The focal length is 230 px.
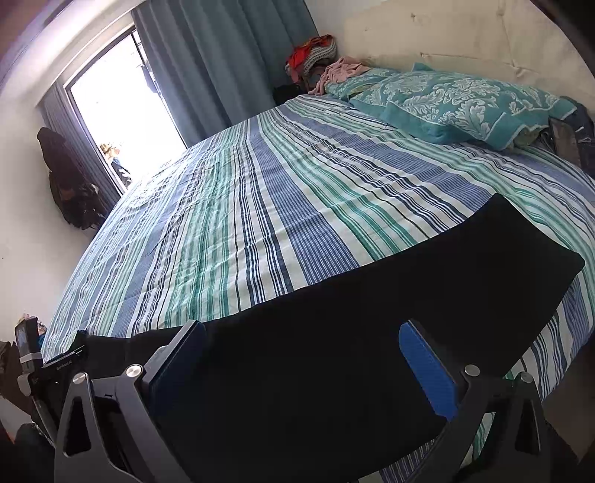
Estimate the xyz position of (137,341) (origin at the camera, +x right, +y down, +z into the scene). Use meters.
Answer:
(-0.205, 0.108, 0.219)

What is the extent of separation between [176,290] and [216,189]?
34.2cm

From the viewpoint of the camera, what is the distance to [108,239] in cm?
66.5

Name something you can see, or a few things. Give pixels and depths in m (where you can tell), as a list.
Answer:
- bright window (119, 123)
- cream headboard (446, 40)
- pants (409, 297): 0.165 m

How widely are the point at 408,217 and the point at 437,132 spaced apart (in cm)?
26.3

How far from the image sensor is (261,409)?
0.455 feet

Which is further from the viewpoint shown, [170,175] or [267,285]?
[170,175]

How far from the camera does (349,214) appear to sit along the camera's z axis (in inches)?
11.20

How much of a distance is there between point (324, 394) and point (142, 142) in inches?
134.85

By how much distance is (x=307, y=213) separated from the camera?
1.075 feet

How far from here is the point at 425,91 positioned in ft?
1.204

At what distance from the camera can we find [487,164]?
0.252 m

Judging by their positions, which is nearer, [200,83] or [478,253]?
[478,253]

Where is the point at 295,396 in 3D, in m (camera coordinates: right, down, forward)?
(-0.003, 0.100, 0.140)

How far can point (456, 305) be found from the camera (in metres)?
0.143

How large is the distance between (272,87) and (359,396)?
2.416 m

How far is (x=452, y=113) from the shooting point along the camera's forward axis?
11.39 inches

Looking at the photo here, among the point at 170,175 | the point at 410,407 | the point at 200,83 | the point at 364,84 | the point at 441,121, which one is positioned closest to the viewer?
the point at 410,407
